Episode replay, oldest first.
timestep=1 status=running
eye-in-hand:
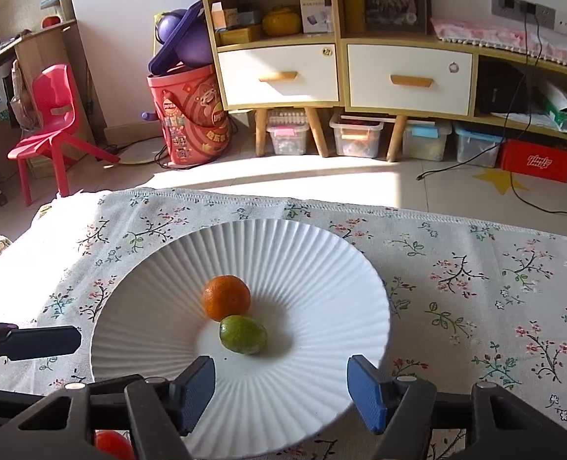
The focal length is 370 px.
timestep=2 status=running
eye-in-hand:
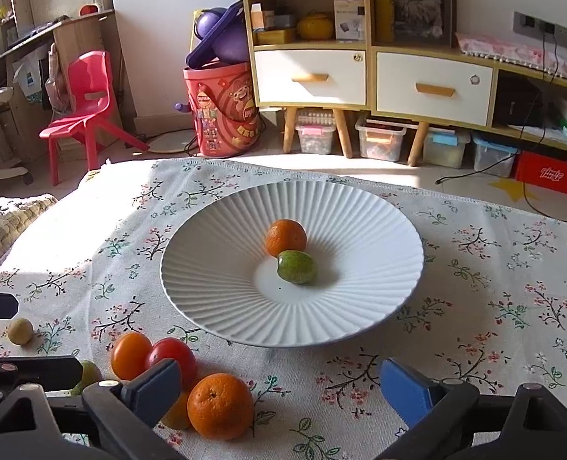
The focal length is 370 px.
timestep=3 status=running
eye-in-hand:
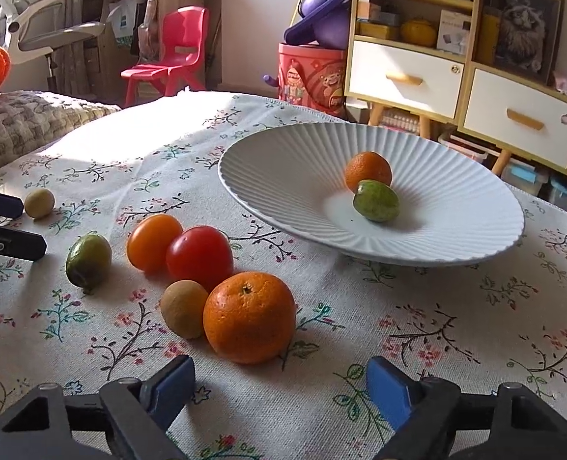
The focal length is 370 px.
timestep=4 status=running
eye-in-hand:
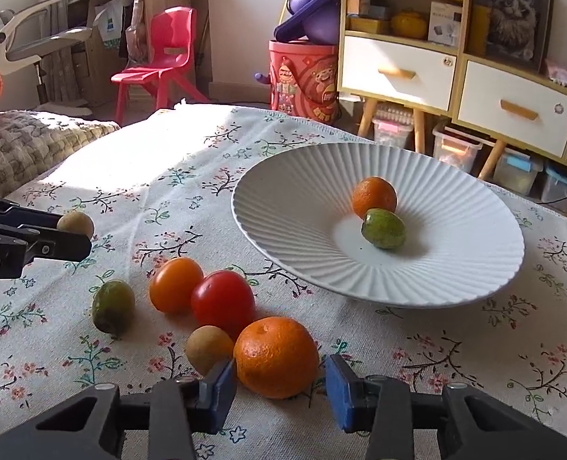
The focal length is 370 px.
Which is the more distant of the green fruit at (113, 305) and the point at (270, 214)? That's the point at (270, 214).
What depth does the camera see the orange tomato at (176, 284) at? Close to 210 mm.
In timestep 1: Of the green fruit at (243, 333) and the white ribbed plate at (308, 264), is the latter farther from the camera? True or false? True
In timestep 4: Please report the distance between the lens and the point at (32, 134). 403 mm, roughly.
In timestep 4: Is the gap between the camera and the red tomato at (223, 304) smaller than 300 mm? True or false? True
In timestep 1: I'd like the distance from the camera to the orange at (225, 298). It's 262 mm away.
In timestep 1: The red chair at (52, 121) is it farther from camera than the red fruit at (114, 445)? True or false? True
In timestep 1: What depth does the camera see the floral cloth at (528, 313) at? Approximately 262 mm.
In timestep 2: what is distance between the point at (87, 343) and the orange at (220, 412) 156 mm or so.
